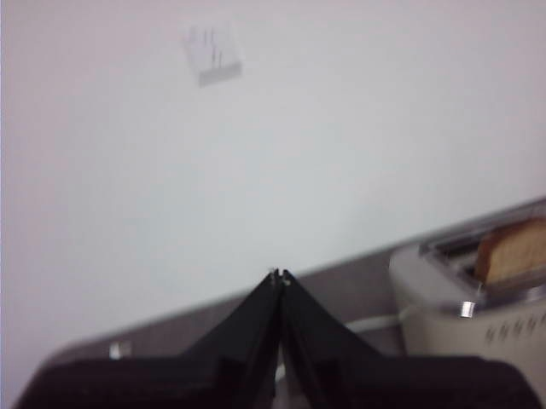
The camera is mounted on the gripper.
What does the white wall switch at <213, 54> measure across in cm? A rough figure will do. 9
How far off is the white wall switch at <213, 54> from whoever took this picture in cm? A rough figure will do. 71
